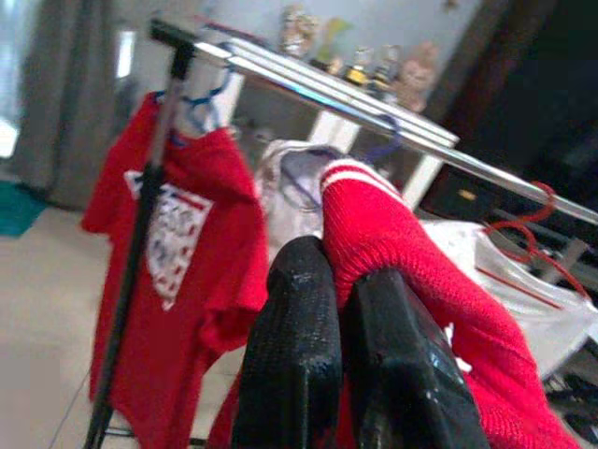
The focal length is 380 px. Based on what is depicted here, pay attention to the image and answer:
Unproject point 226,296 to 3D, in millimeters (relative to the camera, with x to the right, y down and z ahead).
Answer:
(-85, 81, 428)

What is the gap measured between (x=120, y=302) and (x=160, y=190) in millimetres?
209

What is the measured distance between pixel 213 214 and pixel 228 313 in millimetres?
122

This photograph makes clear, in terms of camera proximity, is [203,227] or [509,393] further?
[203,227]

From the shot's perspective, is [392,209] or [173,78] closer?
[392,209]

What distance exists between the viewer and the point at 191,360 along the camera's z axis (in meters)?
0.509

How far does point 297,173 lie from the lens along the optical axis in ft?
1.917

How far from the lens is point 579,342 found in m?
0.615

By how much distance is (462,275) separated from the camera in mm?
84

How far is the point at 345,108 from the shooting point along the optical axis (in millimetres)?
480

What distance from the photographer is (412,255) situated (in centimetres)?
7.7

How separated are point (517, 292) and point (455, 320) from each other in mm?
653

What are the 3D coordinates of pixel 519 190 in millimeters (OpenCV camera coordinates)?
(336, -51, 588)

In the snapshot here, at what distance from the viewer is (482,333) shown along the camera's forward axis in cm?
8.5

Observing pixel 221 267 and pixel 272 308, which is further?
pixel 221 267

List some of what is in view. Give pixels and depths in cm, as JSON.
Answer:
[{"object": "red shirt", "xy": [178, 263], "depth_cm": 51.8}]

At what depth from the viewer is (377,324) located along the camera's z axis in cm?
6.2
